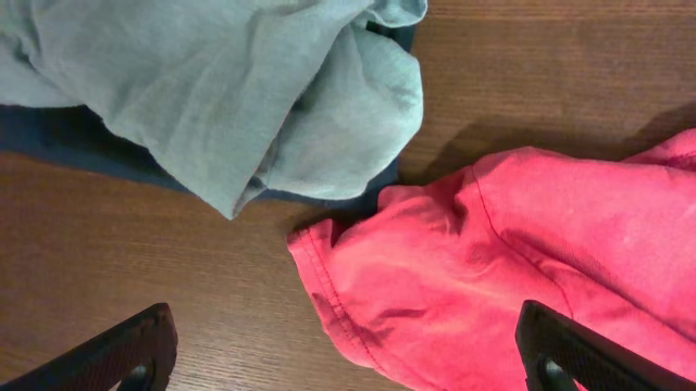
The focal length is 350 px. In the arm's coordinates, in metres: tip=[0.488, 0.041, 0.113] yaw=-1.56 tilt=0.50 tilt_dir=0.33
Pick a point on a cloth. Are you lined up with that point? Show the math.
Cloth: pixel (551, 228)
Spot straight below the gripper: (376, 261)
Offset right in the picture: about 0.088 m
Offset up in the picture: about 0.019 m
Picture right, in the arm's axes = (cos(yaw), sin(yaw)) = (cos(-1.56), sin(-1.56)) = (0.011, -1.000)
Picture up, in the arm's axes = (-sin(yaw), cos(yaw)) = (1.000, 0.011)
Move = offset right * picture right + offset up * picture up = 0.088 * (0.011, -1.000) + 0.019 * (1.000, 0.011) = (0.020, -0.088) m
New position = tip + move = (0.488, 0.041) + (0.020, -0.088) = (0.508, -0.047) m
Length of the move = sqrt(0.020^2 + (-0.088)^2) = 0.090 m
Lined up (within 0.02 m)? 0.090 >= 0.02, so no
